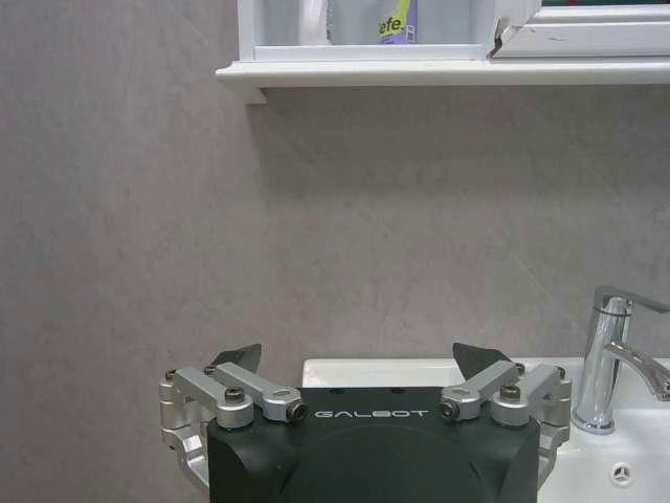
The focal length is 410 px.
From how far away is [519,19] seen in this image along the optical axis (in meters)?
0.426

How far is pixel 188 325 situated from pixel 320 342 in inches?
7.82

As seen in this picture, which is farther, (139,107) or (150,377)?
(150,377)

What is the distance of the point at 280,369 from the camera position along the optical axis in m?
0.622

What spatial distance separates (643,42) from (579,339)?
38.9 cm

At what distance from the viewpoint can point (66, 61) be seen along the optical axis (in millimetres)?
557

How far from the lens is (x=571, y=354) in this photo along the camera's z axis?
0.607 meters

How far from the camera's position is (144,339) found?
2.034ft

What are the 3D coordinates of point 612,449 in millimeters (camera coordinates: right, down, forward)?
(343, 238, 507)

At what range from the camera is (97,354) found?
626mm

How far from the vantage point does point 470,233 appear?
57.8 cm

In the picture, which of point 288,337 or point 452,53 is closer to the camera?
point 452,53

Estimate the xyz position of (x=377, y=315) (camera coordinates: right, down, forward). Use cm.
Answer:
(6.0, 8.5, 60.3)

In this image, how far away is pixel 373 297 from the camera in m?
0.598

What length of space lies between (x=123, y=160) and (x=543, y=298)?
0.631 metres

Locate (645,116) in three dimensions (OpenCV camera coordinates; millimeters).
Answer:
(413, -188, 546)

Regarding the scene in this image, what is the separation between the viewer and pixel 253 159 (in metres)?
0.570

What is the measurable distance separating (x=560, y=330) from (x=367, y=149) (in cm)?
38.5

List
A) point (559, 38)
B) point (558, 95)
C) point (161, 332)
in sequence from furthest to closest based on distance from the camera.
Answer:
point (161, 332) → point (558, 95) → point (559, 38)

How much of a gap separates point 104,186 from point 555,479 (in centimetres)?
71.2

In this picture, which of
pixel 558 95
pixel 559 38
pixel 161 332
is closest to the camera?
pixel 559 38

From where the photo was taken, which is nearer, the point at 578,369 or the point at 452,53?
the point at 452,53

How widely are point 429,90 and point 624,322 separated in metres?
0.380
